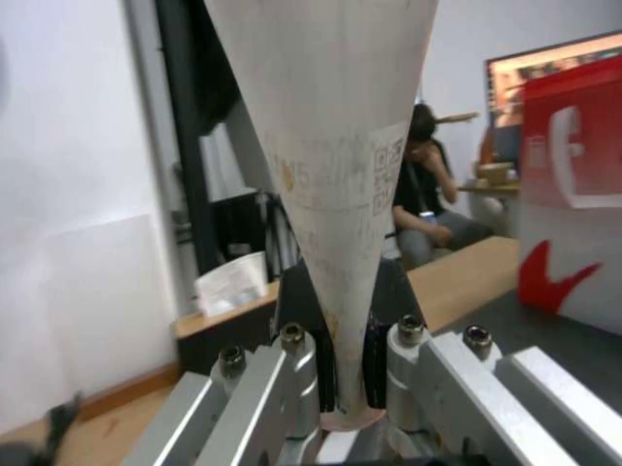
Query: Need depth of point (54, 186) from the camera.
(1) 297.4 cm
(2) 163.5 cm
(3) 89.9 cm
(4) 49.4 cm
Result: (4) 49.4 cm
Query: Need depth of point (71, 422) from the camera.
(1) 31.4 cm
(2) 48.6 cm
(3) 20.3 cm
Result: (2) 48.6 cm
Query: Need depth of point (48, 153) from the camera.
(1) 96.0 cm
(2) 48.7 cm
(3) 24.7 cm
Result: (2) 48.7 cm
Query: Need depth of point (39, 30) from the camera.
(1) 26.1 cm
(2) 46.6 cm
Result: (2) 46.6 cm
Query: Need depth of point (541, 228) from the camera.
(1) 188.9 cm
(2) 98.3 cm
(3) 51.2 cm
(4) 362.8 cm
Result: (3) 51.2 cm
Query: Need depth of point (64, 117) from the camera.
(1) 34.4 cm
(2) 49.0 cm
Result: (2) 49.0 cm
